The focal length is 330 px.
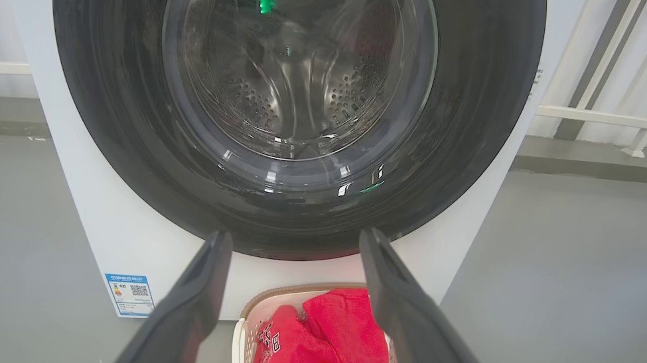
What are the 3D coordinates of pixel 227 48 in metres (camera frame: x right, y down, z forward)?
(-0.114, -0.157, 0.384)

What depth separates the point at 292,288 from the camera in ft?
1.717

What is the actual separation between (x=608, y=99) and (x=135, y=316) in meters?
1.865

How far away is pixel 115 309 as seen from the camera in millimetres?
543

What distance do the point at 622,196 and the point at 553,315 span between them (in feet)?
3.523

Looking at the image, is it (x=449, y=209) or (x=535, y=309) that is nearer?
(x=449, y=209)

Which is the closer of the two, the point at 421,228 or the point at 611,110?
the point at 421,228

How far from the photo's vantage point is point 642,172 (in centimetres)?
155.9

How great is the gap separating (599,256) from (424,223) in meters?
1.021

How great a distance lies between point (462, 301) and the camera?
0.774 meters

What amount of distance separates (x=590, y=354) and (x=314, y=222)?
2.498ft

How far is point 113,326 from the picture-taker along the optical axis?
0.521 metres

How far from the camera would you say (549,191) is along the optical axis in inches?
54.30

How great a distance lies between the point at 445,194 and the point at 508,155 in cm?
9.9

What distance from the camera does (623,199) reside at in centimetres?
148.6

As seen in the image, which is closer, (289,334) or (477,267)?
(289,334)

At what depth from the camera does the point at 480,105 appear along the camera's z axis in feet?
1.294

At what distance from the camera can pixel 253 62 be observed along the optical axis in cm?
39.9

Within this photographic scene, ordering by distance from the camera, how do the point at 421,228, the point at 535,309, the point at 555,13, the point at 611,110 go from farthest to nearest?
the point at 611,110, the point at 535,309, the point at 421,228, the point at 555,13

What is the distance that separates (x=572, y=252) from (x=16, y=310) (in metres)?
1.470

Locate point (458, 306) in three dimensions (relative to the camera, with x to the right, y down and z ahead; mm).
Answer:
(316, 294, 756)

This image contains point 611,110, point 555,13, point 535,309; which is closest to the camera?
point 555,13

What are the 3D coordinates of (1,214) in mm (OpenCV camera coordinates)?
(-744, 73, 657)
